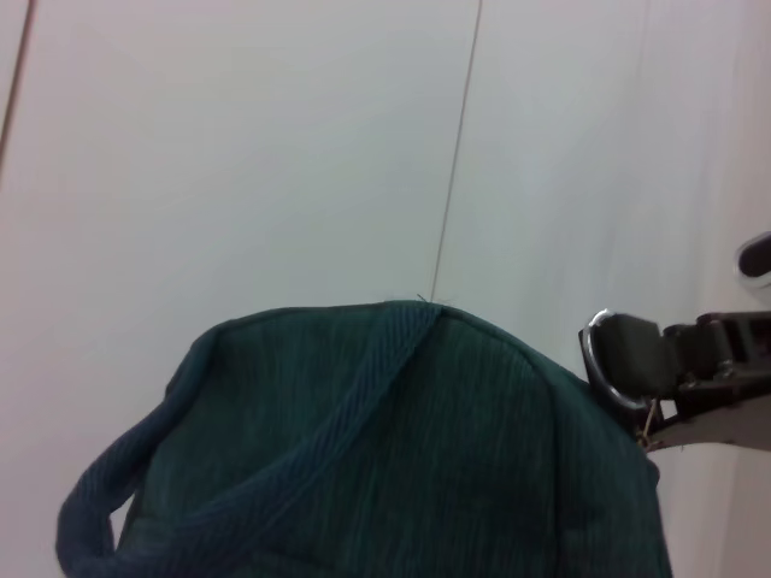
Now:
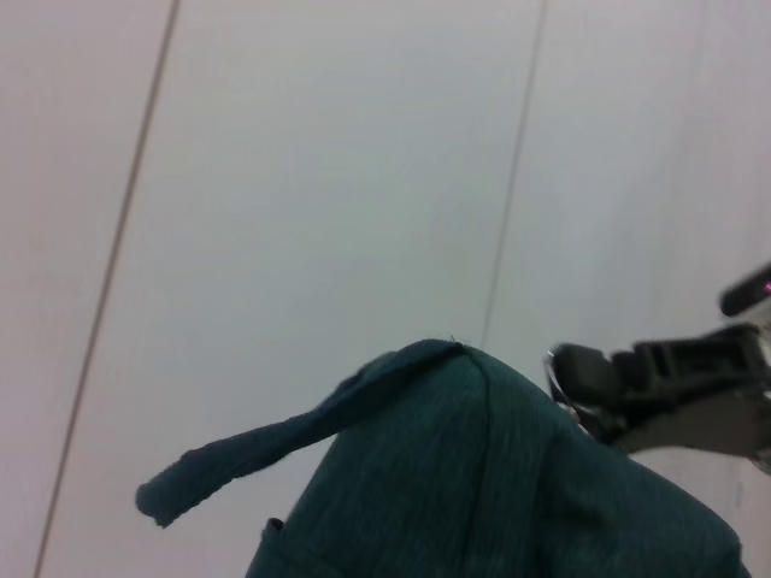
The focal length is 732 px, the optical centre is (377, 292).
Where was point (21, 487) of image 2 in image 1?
out of view
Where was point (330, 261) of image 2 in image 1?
[255, 193]
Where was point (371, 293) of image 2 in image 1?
[304, 230]
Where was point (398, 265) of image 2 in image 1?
[334, 198]
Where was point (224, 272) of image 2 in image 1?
[125, 205]
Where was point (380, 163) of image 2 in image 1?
[311, 77]
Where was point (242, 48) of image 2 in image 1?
out of view
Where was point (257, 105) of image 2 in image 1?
[158, 0]
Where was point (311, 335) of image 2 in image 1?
[234, 278]
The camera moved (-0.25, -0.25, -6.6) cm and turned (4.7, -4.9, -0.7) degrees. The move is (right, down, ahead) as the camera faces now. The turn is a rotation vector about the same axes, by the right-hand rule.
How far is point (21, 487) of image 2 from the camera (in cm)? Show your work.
Same point in image 1: out of view, so can't triangulate
Depth by eye ≈ 42.1 cm
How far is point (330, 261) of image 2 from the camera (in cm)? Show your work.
Same point in image 1: (255, 193)
Lens distortion: small
Corrected for the turn = (255, 193) rotated by (-4.7, 4.9, 0.7) degrees = (320, 253)
Disparity in x = 320 − 330 = -10 px
Pixels from centre = 320 − 377 = -57 px
Depth = (focal length × move right − pixels from centre × move ahead) / disparity = (732 × (-0.25) − (-57) × (-6.6)) / (-10) = (-183 − 376.2) / (-10) = -559.2 / (-10) = 55.9 cm
